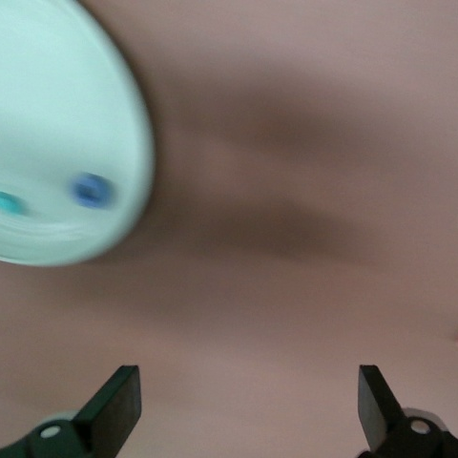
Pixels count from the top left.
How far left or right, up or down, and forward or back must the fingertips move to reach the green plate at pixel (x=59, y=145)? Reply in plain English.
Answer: To bring the fingertips to the green plate, the gripper must move 5.5 inches left, 4.5 inches up and 4.0 inches forward.
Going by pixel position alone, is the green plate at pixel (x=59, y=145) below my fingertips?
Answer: No.
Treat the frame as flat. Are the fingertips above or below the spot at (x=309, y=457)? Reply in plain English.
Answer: The fingertips appear above the spot at (x=309, y=457) in the frame.
